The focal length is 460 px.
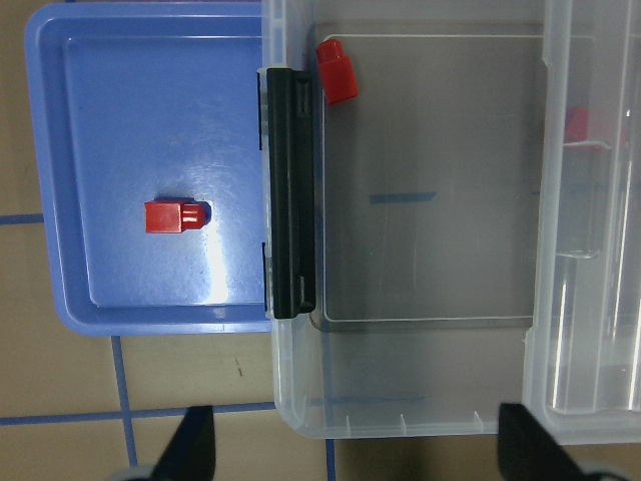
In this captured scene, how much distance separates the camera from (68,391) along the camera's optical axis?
1.772 ft

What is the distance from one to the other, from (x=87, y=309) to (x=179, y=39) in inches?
12.05

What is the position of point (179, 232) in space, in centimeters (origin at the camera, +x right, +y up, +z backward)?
(-15.1, 0.7, -48.2)

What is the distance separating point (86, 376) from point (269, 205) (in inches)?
14.07

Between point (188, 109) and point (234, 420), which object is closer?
point (188, 109)

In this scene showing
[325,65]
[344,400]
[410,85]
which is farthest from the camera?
[344,400]

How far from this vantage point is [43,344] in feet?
1.734

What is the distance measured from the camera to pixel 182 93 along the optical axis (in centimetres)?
48.4

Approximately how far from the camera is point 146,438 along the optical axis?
554 mm

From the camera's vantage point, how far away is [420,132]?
1.625ft

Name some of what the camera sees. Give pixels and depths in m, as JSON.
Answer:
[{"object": "box block", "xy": [338, 69], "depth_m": 0.450}, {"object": "tray block", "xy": [172, 215], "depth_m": 0.478}]

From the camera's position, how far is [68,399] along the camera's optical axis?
542mm

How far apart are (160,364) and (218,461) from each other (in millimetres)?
141

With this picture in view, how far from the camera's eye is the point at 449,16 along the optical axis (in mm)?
475

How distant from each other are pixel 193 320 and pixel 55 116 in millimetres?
253

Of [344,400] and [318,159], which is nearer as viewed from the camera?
[318,159]

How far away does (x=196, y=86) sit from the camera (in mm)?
483

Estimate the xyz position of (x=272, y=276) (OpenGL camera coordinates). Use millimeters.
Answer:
(-39, -27, -345)
